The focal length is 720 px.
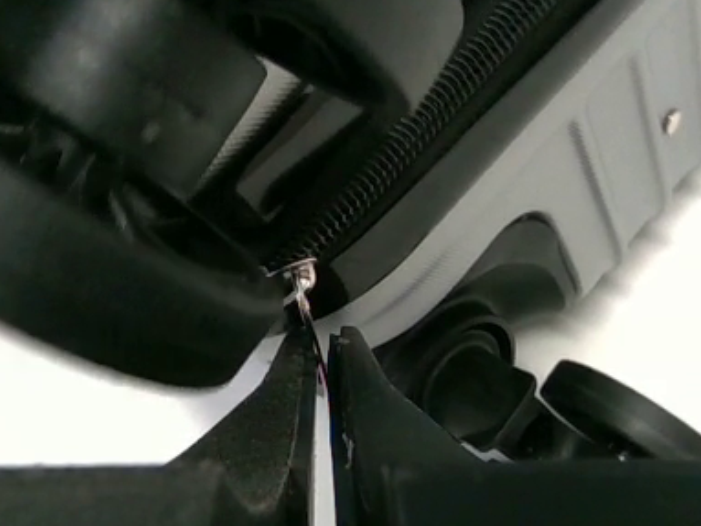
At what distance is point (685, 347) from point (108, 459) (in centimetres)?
22.8

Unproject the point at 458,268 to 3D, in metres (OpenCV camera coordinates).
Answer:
(0.026, 0.001, 0.176)

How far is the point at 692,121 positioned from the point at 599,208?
0.153ft

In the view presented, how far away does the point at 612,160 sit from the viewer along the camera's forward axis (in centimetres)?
20.1

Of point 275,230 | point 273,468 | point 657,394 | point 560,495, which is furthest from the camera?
point 657,394

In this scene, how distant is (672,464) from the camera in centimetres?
3.4

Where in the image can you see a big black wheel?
[110,26]

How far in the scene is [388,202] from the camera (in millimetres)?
161

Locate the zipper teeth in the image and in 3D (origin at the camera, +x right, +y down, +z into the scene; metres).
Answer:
(511, 26), at (0.037, -0.054, 0.162)

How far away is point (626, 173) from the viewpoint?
0.21 metres

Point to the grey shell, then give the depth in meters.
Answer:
(694, 61), 0.204 meters

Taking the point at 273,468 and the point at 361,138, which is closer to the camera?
the point at 273,468

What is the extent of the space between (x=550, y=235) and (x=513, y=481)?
0.569 feet

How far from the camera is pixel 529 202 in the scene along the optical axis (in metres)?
0.18

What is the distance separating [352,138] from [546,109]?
0.05m

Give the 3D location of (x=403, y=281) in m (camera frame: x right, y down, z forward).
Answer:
(0.011, 0.004, 0.164)

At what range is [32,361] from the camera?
14.10 inches

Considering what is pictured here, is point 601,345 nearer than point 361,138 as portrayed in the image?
No

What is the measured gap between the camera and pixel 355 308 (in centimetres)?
16.0

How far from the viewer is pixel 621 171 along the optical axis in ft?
0.68
